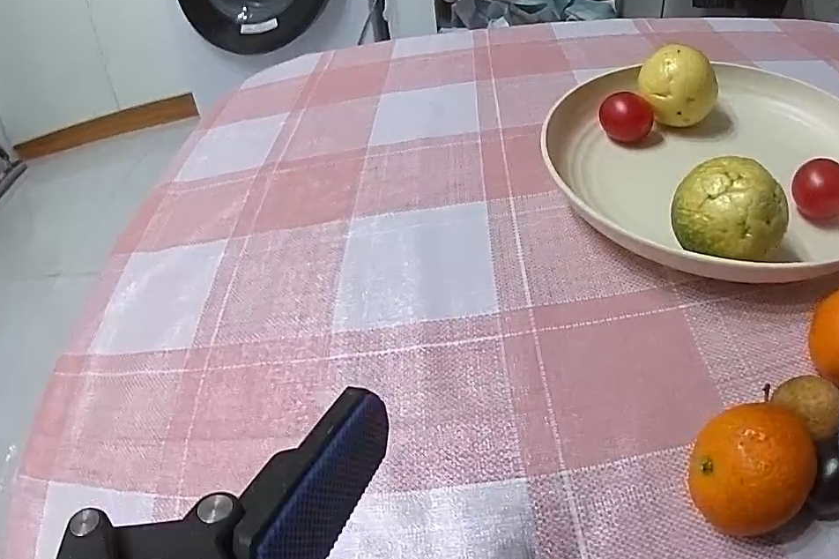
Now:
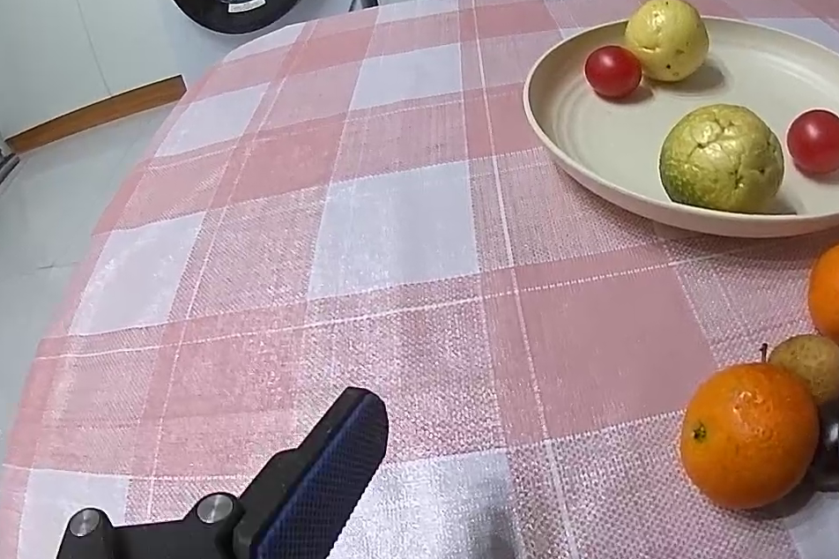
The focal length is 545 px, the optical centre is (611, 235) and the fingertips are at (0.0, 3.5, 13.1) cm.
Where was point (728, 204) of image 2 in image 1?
[735, 252]
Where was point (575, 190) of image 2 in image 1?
[589, 233]
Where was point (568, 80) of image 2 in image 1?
[583, 124]
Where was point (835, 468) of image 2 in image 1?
[834, 494]
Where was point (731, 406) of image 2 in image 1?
[736, 442]
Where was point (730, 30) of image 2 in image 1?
[738, 76]
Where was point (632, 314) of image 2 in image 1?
[643, 354]
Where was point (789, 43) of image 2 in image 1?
[794, 89]
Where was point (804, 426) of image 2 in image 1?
[803, 461]
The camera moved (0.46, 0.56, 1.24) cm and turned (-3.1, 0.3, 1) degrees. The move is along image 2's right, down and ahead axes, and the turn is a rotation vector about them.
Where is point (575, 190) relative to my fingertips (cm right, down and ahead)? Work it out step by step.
Same point in image 1: (589, 233)
Lens distortion: small
With the camera's turn undone = (589, 233) rotated by (3.1, -0.3, -1) degrees = (586, 204)
Shift in y = 204 − 190 = 14 px
Pixels from centre = 204 − 235 = -31 px
Depth = (focal length × move down − pixels from centre × move ahead) / shift = (545 × 0.56 − (-31) × 1.24) / 14 = (305.2 − (-38.44)) / 14 = 343.64 / 14 = 24.5 cm
Right of the camera = (x − centre x) × depth / focal length = (575 − 611) × 24.5 / 545 = -1.6 cm
Down from the camera = (y − centre y) × depth / focal length = (190 − 235) × 24.5 / 545 = -2.0 cm
From the fingertips = (right, down, depth) − fingertips = (-1.6, -2.0, 24.5) − (0.0, 3.5, 13.1) = (-1.6, -5.5, 11.4) cm
If I closed now, would that point be between the fingertips? no
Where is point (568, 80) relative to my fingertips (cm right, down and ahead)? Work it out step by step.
Same point in image 1: (583, 124)
Lens distortion: too large to triangulate
Depth by eye ≈ 29.2 cm
Right of the camera ≈ -2.3 cm
Down from the camera ≈ -8.6 cm
From the fingertips = (right, down, depth) − fingertips = (-2.3, -8.6, 29.2) − (0.0, 3.5, 13.1) = (-2.3, -12.1, 16.1) cm
If I closed now, would that point be between the fingertips? no
